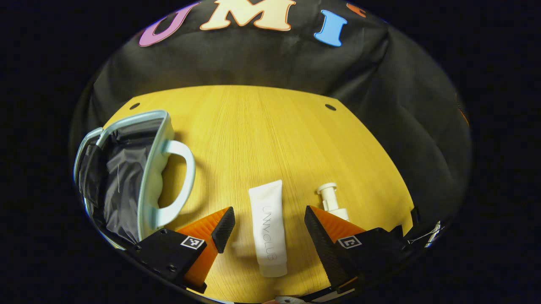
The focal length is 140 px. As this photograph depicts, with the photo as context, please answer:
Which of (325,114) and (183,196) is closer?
(183,196)

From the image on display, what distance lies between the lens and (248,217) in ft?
0.58

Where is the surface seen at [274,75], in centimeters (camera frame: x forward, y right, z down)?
(50.3, 1.7, -39.4)

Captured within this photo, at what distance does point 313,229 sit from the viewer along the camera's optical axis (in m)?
0.11

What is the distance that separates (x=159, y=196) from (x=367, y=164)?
0.46 metres

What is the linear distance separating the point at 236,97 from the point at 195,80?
0.25 m

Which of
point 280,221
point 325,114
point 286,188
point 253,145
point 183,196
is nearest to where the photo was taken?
point 183,196

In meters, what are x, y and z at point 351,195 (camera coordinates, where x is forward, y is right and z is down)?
(0.228, 0.164, 0.096)

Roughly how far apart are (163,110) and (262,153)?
0.763 feet

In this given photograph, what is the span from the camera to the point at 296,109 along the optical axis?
428mm

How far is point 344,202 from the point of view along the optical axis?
8.53 inches

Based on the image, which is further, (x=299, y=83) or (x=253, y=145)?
(x=299, y=83)

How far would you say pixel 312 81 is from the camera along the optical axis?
547mm

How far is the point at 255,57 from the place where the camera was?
41.6 centimetres

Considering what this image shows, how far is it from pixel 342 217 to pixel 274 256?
0.11 m

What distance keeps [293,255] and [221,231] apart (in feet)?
0.41

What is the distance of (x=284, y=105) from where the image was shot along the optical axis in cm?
43.6

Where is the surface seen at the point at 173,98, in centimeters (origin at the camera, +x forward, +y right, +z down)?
(39.6, -39.1, -25.4)

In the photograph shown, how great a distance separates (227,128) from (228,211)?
23.2 centimetres

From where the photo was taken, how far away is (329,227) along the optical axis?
0.09 meters

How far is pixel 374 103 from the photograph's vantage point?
60.4 centimetres

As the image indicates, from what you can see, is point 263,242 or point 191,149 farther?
point 191,149

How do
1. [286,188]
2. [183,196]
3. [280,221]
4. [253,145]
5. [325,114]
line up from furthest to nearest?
[325,114]
[253,145]
[286,188]
[280,221]
[183,196]
